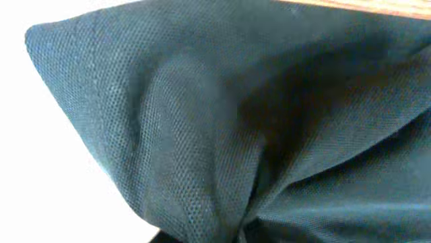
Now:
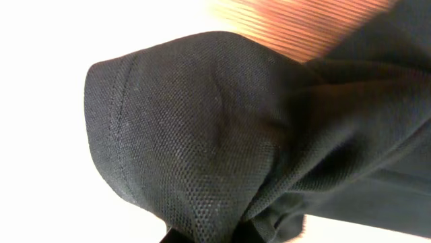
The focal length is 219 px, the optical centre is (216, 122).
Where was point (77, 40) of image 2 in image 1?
out of view
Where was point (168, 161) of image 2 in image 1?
moved
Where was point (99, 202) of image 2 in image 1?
out of view
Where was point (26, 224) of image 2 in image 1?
out of view
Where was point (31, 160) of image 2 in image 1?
out of view
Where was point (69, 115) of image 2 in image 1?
out of view
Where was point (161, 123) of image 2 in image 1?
moved
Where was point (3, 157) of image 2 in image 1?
out of view
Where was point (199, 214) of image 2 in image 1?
on the gripper
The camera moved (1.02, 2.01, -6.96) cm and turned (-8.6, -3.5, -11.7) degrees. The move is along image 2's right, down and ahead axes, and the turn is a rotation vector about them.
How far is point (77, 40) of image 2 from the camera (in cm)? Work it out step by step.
In image 1: out of view, so can't triangulate
Depth ≈ 14.3 cm
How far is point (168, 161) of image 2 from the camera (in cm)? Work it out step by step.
In image 1: it moved, so can't triangulate
Depth ≈ 7.6 cm
